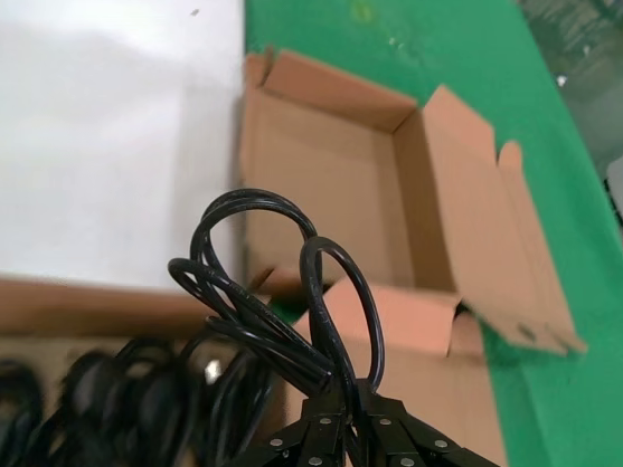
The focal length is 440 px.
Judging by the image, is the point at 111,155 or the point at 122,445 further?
the point at 111,155

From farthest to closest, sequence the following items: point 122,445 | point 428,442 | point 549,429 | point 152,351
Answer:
point 549,429
point 152,351
point 122,445
point 428,442

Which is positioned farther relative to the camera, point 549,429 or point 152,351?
point 549,429

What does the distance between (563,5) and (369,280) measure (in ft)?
13.72

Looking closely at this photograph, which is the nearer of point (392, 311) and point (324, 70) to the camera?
point (392, 311)

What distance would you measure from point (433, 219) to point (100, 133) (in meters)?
0.32

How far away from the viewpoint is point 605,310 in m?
0.55

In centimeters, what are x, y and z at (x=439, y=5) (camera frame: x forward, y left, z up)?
(76.5, -22.5, 40.4)

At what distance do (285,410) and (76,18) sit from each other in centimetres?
41.9

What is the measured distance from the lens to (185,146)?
41.2 cm

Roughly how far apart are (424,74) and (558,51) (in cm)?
310.1

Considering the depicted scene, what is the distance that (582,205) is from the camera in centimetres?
65.2

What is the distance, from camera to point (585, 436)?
44.0cm

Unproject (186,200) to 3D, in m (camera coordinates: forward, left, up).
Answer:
(0.387, 0.110, 0.029)

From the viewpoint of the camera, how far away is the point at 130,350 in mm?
294

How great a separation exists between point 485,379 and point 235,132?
0.35m

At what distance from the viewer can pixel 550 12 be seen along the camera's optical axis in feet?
11.02

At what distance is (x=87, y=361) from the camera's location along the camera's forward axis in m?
0.26

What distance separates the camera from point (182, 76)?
452 mm

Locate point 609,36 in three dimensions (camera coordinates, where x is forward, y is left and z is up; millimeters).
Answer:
(3587, -2492, 1656)

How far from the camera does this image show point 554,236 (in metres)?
0.59

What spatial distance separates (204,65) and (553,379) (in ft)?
1.65

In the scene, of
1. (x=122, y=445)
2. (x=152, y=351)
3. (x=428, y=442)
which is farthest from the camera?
(x=152, y=351)
